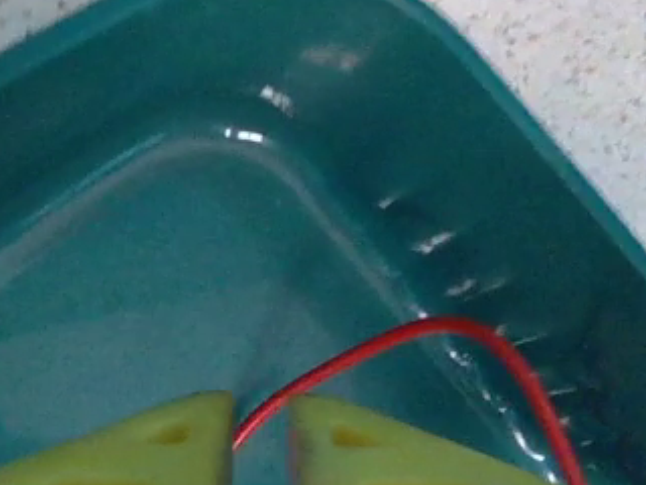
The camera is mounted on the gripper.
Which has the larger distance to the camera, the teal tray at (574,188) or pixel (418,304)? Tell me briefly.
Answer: Pixel (418,304) is further.
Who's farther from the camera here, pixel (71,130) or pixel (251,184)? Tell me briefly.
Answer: I'd go with pixel (251,184).
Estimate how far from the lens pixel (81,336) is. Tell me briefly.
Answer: That's 17.6 centimeters.
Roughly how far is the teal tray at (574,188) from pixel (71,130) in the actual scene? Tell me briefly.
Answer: About 10.6 centimeters.
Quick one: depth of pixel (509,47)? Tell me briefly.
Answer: Approximately 26.6 centimeters.
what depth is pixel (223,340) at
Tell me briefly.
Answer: Around 19.1 centimeters.
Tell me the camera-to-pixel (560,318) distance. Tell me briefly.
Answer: Approximately 19.1 centimeters.
